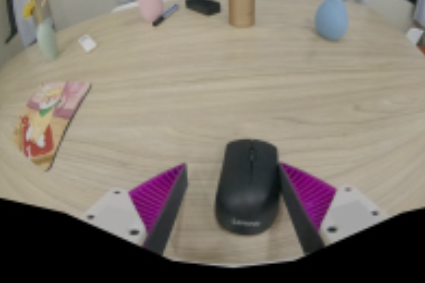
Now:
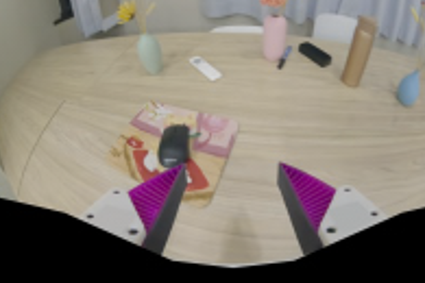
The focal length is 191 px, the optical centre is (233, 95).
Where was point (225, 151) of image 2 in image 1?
[71, 112]
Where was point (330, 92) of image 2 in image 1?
[208, 36]
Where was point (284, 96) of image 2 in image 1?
[147, 49]
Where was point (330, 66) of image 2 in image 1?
[219, 13]
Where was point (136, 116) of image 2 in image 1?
[30, 98]
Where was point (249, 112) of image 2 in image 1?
[105, 71]
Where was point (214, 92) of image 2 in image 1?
[85, 61]
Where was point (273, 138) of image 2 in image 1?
[117, 92]
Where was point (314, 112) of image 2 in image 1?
[177, 57]
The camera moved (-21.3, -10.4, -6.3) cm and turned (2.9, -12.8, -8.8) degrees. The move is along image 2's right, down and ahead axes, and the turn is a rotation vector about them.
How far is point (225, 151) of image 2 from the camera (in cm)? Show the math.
Match in image 1: (71, 112)
Lens distortion: too large to triangulate
Depth ≈ 36.1 cm
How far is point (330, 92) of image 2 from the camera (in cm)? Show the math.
Match in image 1: (208, 36)
Lens distortion: too large to triangulate
Depth ≈ 48.3 cm
